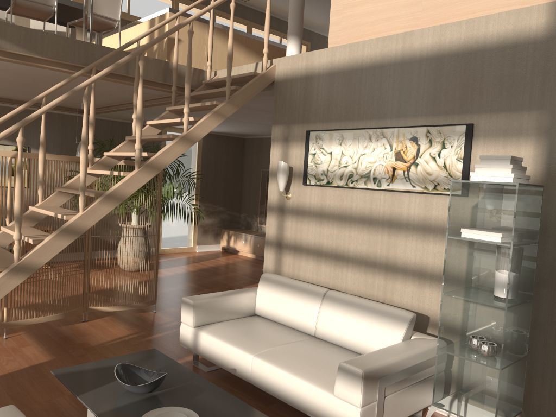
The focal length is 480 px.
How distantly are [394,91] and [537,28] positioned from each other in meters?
1.03

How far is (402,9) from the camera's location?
3.85 m

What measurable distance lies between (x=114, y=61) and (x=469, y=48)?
10.5ft

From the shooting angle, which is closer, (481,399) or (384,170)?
(481,399)

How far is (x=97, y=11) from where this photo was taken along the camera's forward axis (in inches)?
206

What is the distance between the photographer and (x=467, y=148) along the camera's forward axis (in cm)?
322

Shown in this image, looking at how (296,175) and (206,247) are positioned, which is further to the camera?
(206,247)

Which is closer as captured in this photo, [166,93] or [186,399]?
[186,399]

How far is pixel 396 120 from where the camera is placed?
3.65 m

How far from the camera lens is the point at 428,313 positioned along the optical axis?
11.3 feet

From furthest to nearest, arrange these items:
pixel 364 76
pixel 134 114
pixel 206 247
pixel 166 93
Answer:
1. pixel 206 247
2. pixel 166 93
3. pixel 134 114
4. pixel 364 76

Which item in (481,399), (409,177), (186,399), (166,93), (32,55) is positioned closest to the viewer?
(186,399)

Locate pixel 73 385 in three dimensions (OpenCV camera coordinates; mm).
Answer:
(-1166, 1008, 2739)

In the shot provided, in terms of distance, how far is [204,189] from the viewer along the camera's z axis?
965 centimetres

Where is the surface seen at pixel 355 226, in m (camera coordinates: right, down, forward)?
(0.63, 0.14, 3.93)

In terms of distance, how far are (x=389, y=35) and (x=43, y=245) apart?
296 centimetres

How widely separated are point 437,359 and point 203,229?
7403 millimetres

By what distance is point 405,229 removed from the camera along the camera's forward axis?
3587mm

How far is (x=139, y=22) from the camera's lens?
21.9 feet

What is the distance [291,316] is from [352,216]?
95cm

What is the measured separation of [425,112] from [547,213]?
108 centimetres

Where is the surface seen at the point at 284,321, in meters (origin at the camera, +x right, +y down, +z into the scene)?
(0.05, 0.89, 3.80)

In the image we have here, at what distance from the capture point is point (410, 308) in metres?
3.55
